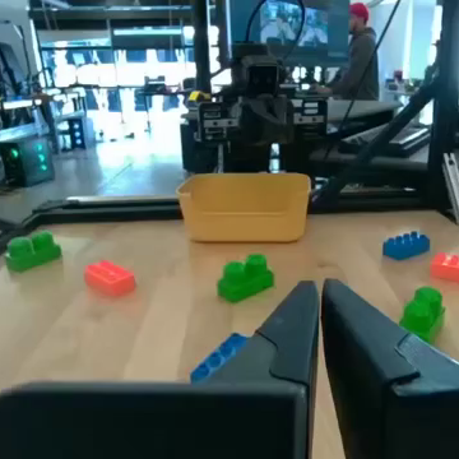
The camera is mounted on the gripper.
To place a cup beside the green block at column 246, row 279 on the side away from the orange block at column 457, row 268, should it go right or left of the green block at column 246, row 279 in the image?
left
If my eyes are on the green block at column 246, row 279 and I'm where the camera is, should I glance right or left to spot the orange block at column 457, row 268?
right
